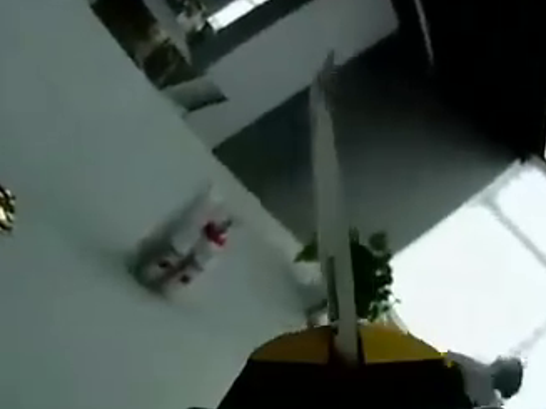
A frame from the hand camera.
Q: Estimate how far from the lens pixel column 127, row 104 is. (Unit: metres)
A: 0.824 m
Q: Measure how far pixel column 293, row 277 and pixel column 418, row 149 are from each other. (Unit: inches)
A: 88.5 in
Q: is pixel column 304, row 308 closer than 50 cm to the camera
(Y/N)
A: N
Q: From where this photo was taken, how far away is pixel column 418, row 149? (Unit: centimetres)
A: 301.4 cm
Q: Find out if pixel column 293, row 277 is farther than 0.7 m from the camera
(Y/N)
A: Y
